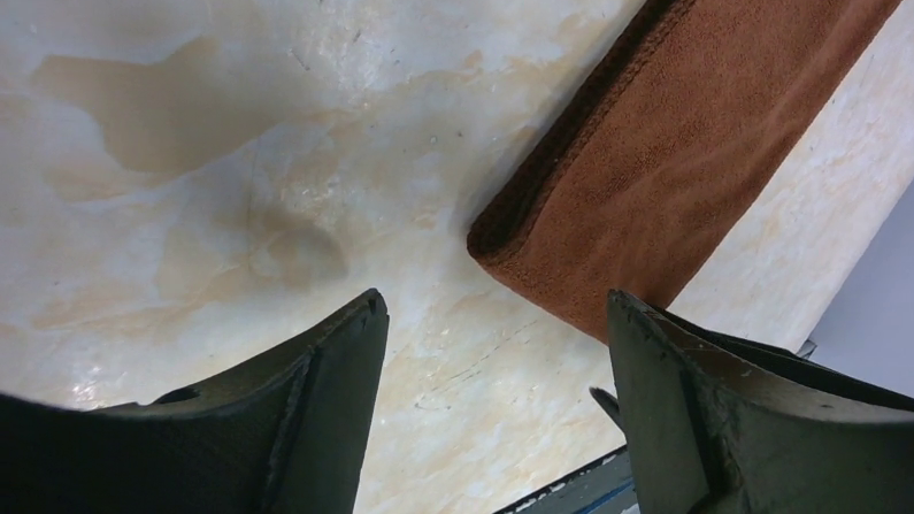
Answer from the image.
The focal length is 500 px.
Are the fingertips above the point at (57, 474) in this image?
Yes.
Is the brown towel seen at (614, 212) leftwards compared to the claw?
No.
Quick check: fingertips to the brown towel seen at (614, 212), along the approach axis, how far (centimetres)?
The brown towel seen at (614, 212) is 6.6 centimetres ahead.
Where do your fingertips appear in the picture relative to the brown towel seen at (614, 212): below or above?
The fingertips appear below the brown towel seen at (614, 212) in the picture.
